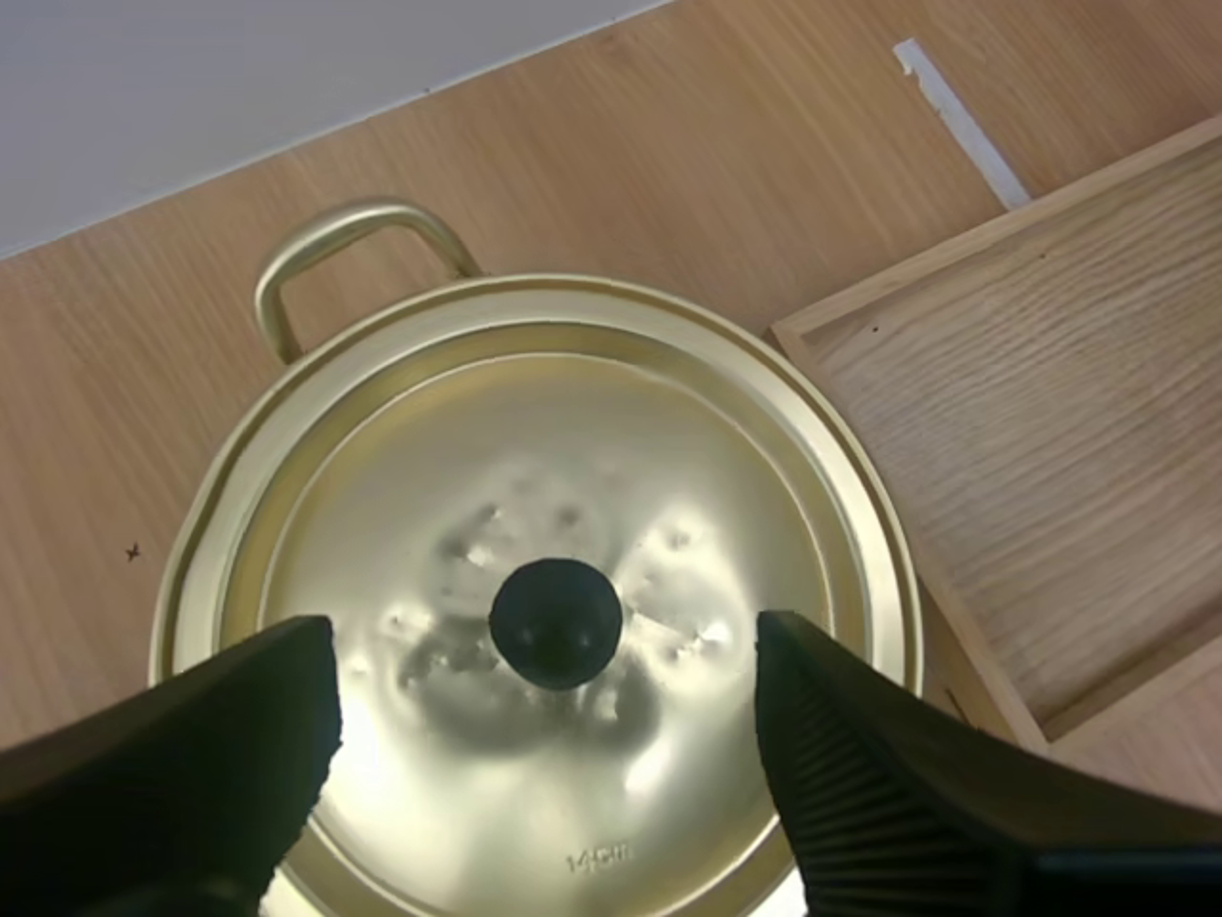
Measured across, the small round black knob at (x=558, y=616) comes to 1.0 inches.
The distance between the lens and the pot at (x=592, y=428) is 7.2 inches.
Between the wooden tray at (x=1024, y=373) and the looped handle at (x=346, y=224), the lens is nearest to the looped handle.
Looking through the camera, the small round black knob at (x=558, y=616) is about 5.6 inches away.
